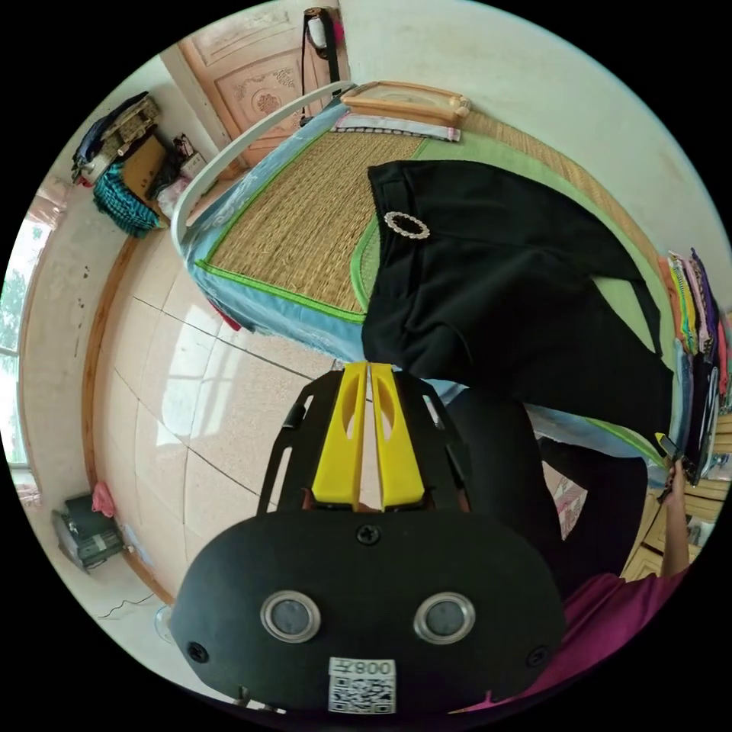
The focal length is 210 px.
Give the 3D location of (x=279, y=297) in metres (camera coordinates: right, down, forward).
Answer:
(-0.181, -0.151, 0.397)

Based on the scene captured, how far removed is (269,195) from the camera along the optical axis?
42.6 cm

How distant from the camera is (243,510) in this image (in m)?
1.125

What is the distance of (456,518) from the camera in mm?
50

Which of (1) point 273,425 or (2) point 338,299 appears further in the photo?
(1) point 273,425

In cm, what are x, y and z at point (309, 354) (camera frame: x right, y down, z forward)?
(-32.5, -9.6, 114.4)

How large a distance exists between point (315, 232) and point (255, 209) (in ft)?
0.708

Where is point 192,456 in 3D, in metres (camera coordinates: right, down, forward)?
(-1.278, 0.609, 1.163)

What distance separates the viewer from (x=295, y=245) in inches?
16.09

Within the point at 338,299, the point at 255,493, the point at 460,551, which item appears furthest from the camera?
the point at 255,493

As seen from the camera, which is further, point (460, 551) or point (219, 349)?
point (219, 349)

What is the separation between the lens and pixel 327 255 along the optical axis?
1.335ft

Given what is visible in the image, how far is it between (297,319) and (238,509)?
4.802ft

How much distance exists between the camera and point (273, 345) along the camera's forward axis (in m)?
1.163

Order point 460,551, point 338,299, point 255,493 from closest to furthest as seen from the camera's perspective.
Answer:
point 460,551, point 338,299, point 255,493

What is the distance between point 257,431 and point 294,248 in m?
1.086

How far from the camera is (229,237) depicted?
40.4cm

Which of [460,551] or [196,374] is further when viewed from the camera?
[196,374]

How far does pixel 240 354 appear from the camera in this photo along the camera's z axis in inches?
45.98

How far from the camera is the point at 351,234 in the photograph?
0.412 m

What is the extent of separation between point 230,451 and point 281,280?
1.239 metres

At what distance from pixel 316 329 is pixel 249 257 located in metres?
0.236

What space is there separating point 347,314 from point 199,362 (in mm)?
1360
